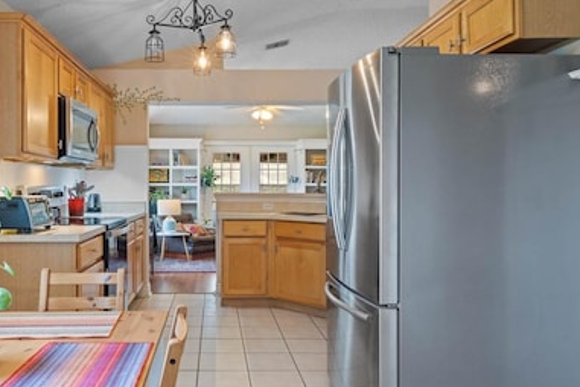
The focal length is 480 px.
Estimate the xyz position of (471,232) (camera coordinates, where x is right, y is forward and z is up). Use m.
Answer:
(0.73, 2.14, -0.16)

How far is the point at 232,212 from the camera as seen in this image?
15.6 ft

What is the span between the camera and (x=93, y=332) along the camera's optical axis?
57.3 inches

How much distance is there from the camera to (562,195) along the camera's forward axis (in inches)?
86.8

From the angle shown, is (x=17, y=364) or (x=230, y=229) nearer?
(x=17, y=364)

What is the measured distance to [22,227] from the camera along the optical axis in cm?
284

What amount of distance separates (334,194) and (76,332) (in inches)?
59.2

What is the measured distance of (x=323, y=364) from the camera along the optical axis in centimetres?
318

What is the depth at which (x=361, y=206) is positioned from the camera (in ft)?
7.35

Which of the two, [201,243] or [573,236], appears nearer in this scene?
[573,236]

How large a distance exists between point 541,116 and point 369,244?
2.87ft

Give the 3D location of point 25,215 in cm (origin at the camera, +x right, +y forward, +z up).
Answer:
(-167, 284, -14)

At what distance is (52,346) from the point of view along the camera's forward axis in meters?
1.32

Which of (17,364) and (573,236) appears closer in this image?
(17,364)

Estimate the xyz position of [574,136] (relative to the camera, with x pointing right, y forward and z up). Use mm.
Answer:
(1158, 2211, 237)

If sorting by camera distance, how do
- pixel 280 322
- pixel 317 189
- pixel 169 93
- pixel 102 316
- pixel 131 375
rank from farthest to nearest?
1. pixel 317 189
2. pixel 169 93
3. pixel 280 322
4. pixel 102 316
5. pixel 131 375

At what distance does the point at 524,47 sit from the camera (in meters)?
2.43

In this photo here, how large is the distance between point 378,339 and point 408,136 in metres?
0.86

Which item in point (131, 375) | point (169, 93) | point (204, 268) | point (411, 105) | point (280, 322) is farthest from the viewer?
point (204, 268)

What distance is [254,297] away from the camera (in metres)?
4.63

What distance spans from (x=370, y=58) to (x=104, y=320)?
1.51 m

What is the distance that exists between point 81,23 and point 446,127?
3.20 meters

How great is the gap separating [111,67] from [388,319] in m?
4.43
